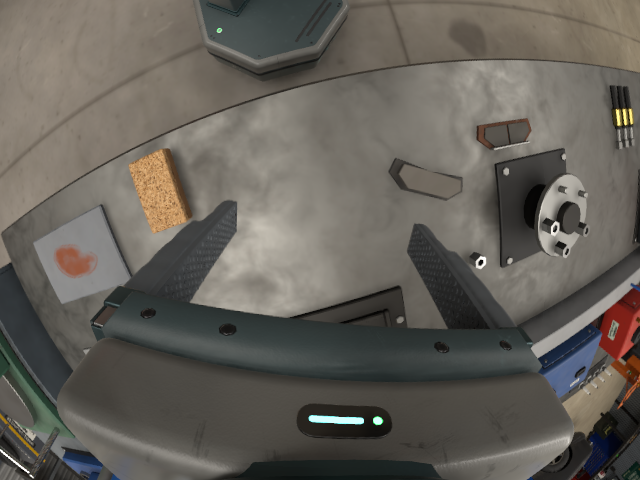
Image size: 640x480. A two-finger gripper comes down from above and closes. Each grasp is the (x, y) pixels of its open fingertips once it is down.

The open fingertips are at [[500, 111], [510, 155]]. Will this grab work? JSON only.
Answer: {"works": true}

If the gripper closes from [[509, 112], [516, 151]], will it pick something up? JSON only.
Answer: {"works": true}

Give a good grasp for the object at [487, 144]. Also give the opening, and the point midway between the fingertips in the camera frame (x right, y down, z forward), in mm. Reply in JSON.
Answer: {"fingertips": [[503, 114], [509, 151]], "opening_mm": 64, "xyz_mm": [317, -181, 398]}

